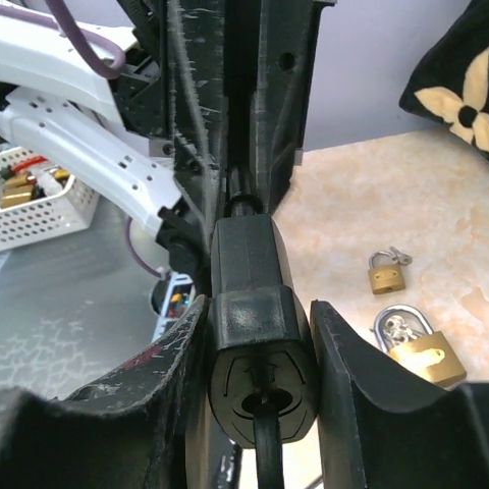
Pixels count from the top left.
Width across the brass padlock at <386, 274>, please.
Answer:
3.7 cm
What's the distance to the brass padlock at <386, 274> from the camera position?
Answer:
50.5 cm
